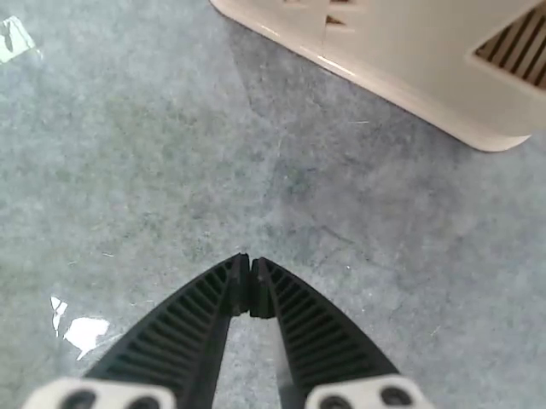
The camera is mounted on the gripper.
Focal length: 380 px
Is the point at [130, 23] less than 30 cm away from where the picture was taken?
yes
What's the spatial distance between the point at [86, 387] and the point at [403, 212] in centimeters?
12.5 cm
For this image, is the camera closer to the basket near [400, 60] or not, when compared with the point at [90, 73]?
yes
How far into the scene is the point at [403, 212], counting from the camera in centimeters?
15.6 cm
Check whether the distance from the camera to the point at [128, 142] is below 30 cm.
yes
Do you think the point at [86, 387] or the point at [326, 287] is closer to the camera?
the point at [86, 387]
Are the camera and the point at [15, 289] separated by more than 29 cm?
no
